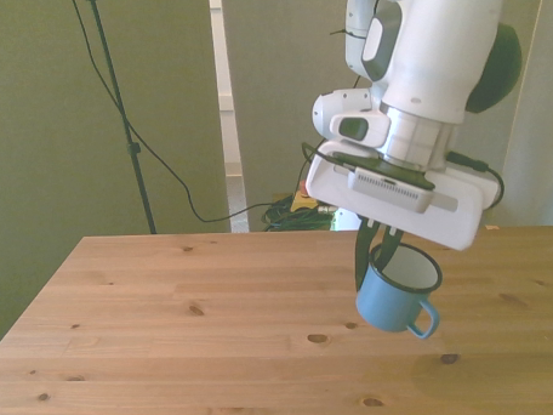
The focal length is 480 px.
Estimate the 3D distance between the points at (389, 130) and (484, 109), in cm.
15.8
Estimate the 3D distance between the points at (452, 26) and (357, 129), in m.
0.128
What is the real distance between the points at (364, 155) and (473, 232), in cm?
14.3
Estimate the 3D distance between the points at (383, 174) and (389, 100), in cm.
7.9
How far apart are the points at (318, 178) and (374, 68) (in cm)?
13.2
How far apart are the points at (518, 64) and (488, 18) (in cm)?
13.6
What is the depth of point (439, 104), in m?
0.460
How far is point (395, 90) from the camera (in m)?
0.477
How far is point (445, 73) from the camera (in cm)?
44.3
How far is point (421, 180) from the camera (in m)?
0.510
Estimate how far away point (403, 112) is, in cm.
47.0
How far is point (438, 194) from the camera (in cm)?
51.4
